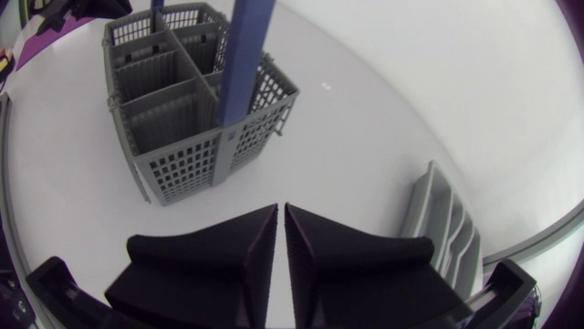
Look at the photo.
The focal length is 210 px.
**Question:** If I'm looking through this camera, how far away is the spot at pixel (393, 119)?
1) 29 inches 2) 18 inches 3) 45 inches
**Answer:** 2

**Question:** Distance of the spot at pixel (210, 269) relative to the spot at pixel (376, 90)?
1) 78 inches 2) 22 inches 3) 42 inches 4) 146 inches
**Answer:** 2

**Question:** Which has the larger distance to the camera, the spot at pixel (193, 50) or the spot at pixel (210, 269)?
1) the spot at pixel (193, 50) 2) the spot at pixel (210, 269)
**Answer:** 1

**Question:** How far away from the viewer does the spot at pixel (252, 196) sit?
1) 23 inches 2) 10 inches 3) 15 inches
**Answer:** 2

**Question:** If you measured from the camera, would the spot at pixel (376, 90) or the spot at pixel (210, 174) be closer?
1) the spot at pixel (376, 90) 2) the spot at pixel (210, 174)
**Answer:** 2

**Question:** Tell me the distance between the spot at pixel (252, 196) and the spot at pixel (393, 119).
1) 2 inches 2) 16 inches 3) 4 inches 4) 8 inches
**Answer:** 2

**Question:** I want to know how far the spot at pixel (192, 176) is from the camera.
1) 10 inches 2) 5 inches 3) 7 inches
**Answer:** 3

